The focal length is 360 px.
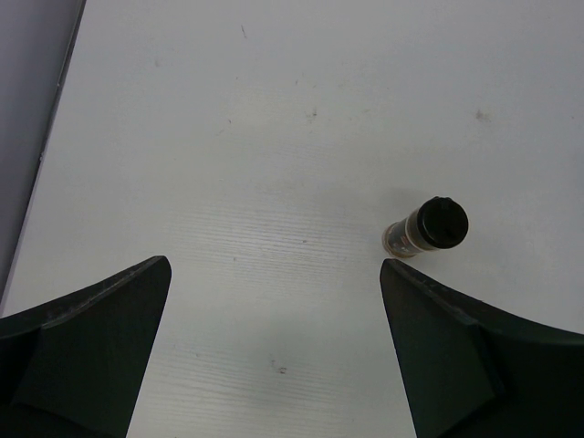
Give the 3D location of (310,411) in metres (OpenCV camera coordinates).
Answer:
(0.022, 0.181, 0.342)

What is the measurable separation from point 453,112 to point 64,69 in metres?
0.465

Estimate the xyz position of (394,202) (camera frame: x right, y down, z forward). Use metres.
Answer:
(0.115, -0.025, 0.384)

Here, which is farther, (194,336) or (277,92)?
(277,92)

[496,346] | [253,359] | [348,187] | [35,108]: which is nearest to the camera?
[496,346]

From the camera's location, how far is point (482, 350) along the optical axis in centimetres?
7.4

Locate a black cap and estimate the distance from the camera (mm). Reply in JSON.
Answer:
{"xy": [427, 229], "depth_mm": 273}

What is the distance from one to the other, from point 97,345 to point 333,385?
299 millimetres

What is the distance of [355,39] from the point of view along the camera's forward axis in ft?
1.375

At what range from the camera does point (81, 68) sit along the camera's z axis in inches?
15.90

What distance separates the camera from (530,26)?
0.429m

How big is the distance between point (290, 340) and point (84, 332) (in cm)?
28.7

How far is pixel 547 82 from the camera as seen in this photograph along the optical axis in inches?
16.33

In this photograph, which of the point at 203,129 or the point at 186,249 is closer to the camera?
the point at 186,249

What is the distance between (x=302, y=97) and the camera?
0.404 meters

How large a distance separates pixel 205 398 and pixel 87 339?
0.291 metres

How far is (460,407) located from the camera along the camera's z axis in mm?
83

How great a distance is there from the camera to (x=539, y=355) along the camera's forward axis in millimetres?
57
